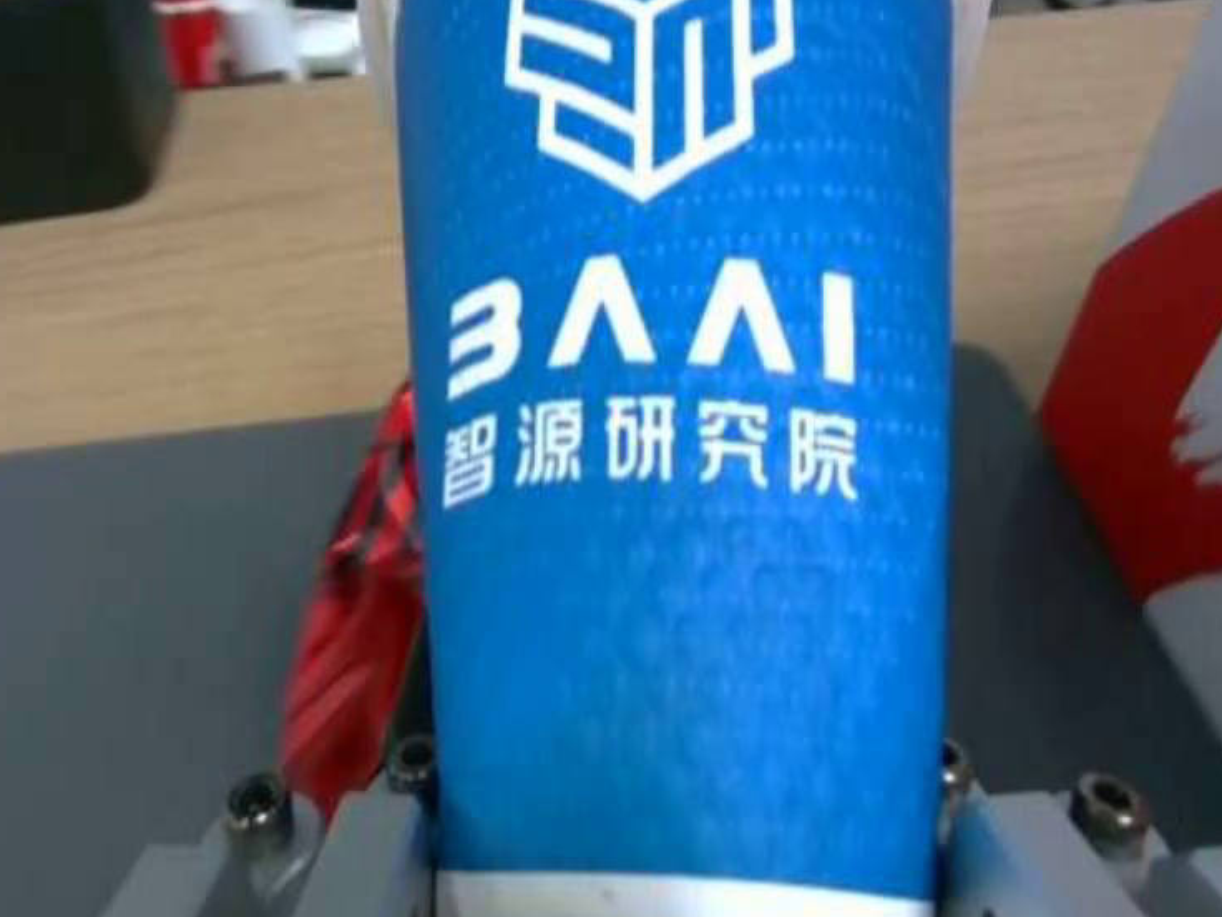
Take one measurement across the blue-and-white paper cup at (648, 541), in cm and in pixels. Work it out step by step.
Real span ≈ 5.6 cm
Edges: (427, 541), (943, 541)
Apparent span = 943 - 427 = 516 px
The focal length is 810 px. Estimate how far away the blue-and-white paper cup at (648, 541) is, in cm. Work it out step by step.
Distance from the camera = focal length · real span / apparent span = 810 · 5.6 / 516 = 8.8 cm
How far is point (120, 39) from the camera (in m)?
0.38
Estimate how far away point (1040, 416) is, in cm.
28.5
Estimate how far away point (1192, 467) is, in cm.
21.0
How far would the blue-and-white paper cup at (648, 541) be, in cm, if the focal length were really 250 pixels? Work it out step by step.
Distance from the camera = focal length · real span / apparent span = 250 · 5.6 / 516 = 2.7 cm
